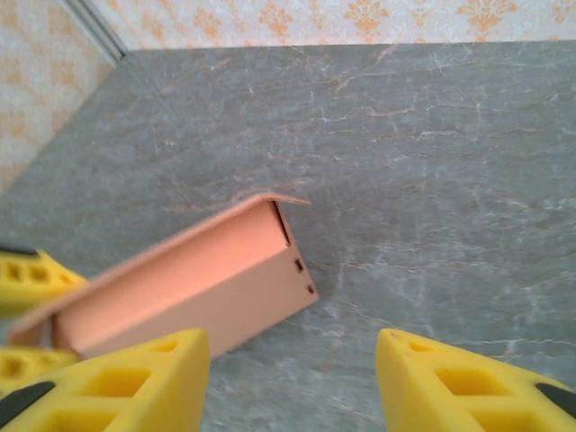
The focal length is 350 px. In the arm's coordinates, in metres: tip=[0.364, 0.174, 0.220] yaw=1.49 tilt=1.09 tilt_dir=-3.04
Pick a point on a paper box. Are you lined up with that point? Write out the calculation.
Paper box: at (229, 276)
Where the gripper would land if lowered vertically: (385, 415)
Gap right in the image ≈ -0.063 m
Gap up in the image ≈ 0.060 m
Image right, in the arm's axes = (cos(yaw), sin(yaw)) = (cos(1.49), sin(1.49)) = (0.081, 0.997)
Image up, in the arm's axes = (-sin(yaw), cos(yaw)) = (-0.997, 0.081)
Move = gap right · image right + gap up · image up = -0.063 · (0.081, 0.997) + 0.060 · (-0.997, 0.081) = (-0.065, -0.058) m
New position = tip + move = (0.364, 0.174) + (-0.065, -0.058) = (0.299, 0.116) m
Distance to move = √((-0.065)² + (-0.058)²) = 0.087 m
Lined up (within 0.02 m)? 0.087 ≥ 0.02, so no
